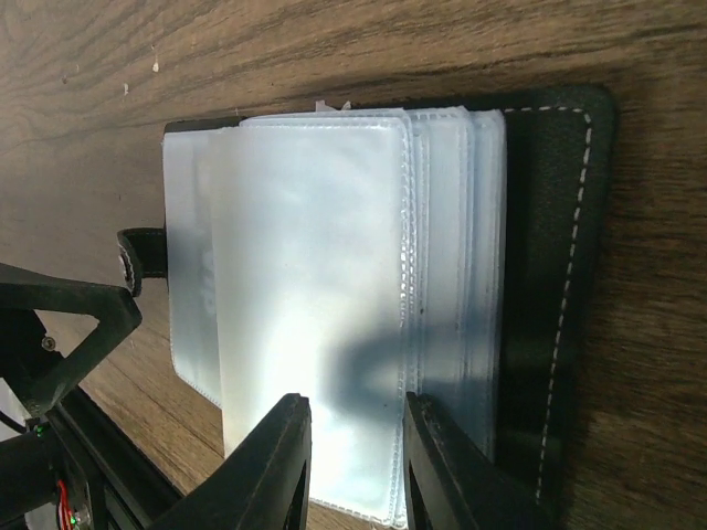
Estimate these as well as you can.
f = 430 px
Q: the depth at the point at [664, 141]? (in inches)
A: 2.5in
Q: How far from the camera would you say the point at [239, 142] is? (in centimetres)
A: 10.4cm
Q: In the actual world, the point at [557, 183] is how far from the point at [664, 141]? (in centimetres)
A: 1.6cm
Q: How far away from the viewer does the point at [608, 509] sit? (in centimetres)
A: 7.7cm
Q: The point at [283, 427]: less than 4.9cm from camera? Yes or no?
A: No
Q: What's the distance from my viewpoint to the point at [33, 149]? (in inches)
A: 12.8in
